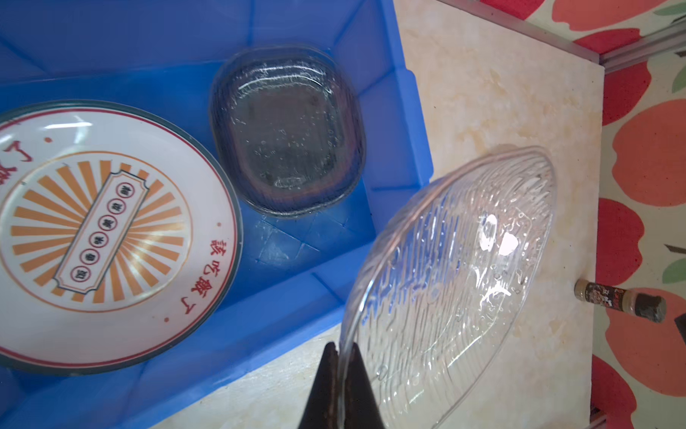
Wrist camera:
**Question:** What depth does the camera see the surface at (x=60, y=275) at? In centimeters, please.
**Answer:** 18.5

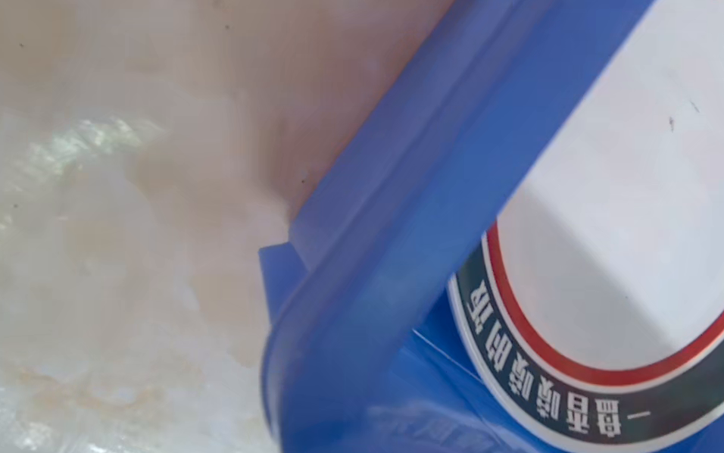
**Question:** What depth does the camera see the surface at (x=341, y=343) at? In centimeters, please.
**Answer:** 6.3

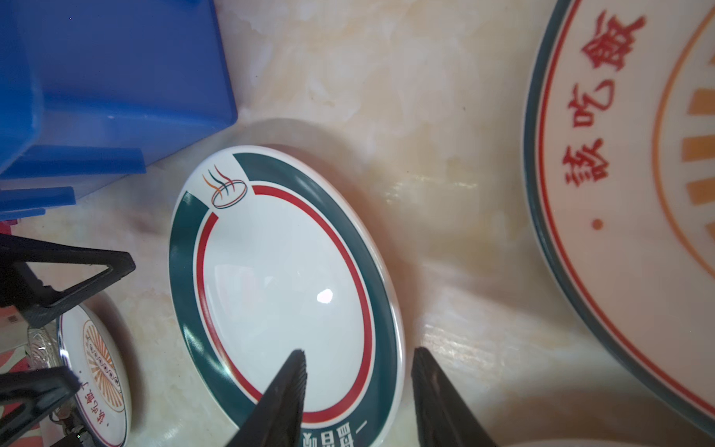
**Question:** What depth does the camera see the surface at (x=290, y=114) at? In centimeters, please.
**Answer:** 14.5

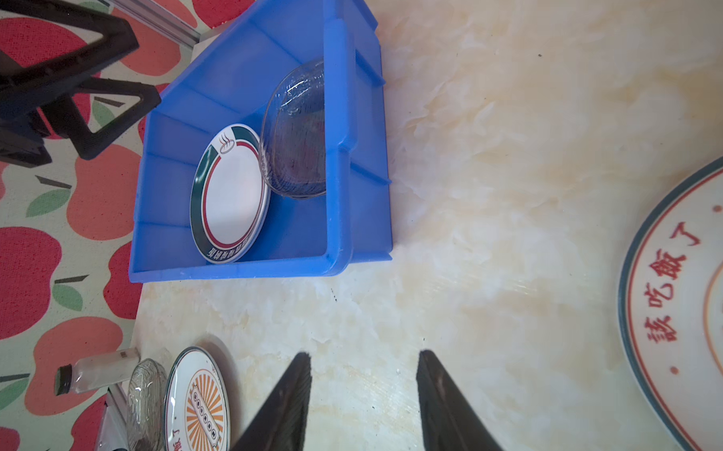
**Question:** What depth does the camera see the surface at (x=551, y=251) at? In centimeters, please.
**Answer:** 18.3

